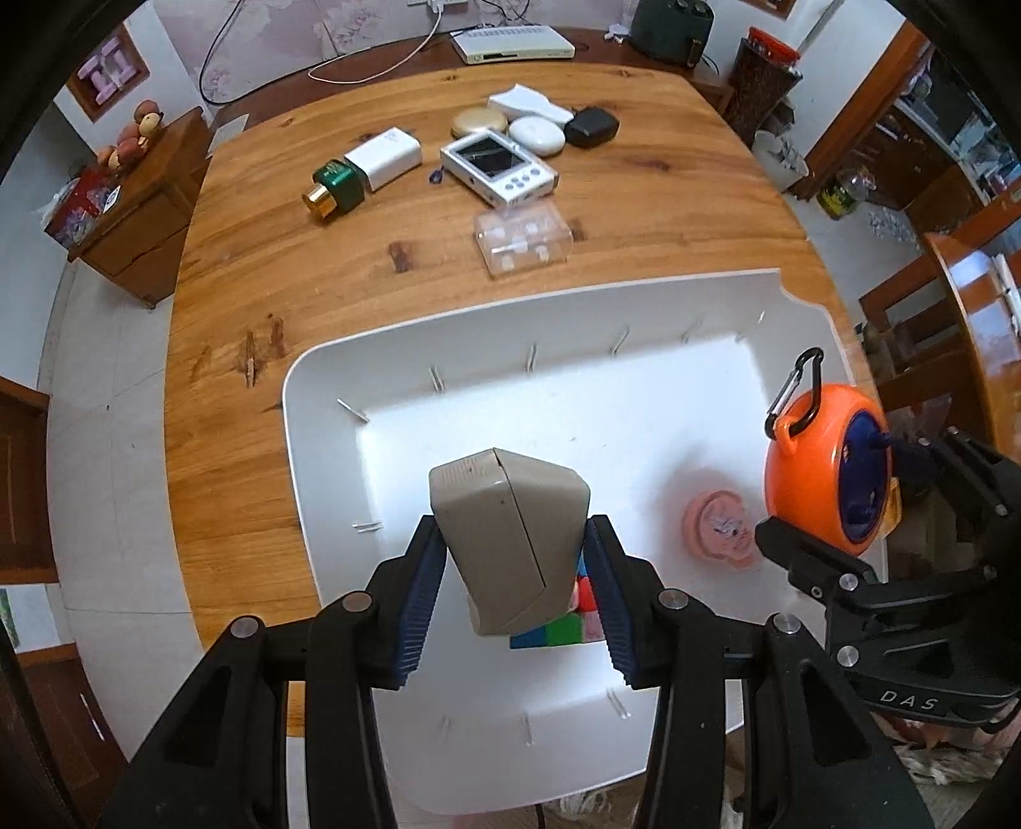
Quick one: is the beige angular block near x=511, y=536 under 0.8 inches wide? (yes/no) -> No.
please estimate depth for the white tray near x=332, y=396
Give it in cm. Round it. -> 20 centimeters.
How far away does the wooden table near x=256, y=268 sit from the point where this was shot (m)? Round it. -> 0.26 meters.
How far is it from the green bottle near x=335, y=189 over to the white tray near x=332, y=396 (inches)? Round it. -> 7 inches.
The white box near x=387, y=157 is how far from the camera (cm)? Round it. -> 26 centimeters.
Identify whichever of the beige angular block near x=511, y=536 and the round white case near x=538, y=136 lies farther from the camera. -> The round white case.
